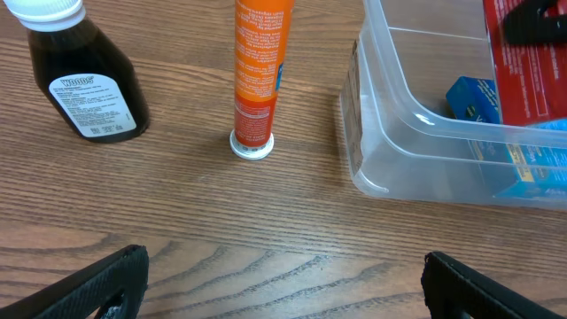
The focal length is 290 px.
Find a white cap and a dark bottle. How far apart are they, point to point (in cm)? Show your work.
White cap: pixel (46, 16), depth ≈ 13.0 cm
Dark bottle: pixel (83, 70), depth ≈ 15.6 cm
Difference across the image ≈ 1.7 cm
Depth difference = 15.6 - 13.0 = 2.6 cm
Total distance = √(difference across the image² + depth difference²) = √(1.7² + 2.6²) = 3.1 cm
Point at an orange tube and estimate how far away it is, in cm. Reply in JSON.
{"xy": [262, 23], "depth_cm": 12.6}
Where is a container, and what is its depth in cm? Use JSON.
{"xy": [422, 47], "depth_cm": 33.7}
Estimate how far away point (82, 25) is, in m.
0.147
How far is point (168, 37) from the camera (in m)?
0.281
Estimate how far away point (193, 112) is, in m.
0.237
